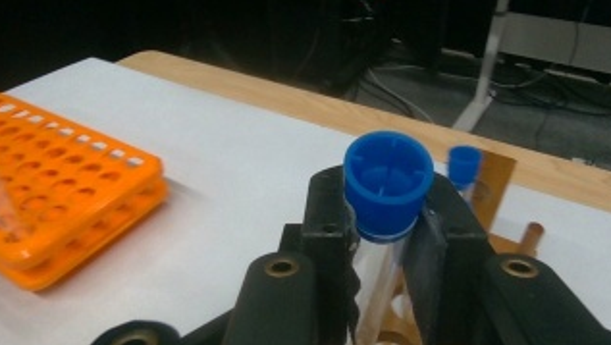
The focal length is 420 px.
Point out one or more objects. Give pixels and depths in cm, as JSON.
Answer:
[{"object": "blue-capped test tube", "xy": [382, 228], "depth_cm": 8.5}]

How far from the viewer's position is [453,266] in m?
0.074

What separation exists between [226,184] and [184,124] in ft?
0.414

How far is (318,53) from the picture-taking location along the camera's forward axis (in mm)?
1637

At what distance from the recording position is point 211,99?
20.71 inches

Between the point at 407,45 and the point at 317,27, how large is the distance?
595 mm

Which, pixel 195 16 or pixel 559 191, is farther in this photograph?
pixel 195 16

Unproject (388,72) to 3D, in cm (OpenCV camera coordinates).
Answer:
(40.4, -48.5, 201.6)

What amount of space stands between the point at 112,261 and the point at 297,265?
29.8 centimetres

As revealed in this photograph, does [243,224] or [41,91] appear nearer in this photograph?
[243,224]

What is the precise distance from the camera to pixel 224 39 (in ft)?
5.489

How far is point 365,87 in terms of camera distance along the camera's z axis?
1.910 m

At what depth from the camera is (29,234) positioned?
285mm

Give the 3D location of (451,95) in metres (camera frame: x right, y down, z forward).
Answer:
(0.651, -0.342, 1.824)

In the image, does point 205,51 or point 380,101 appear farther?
point 380,101

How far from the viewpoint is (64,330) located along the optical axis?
0.919 ft

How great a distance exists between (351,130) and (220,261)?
243 mm

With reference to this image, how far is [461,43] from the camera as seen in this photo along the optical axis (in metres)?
2.060
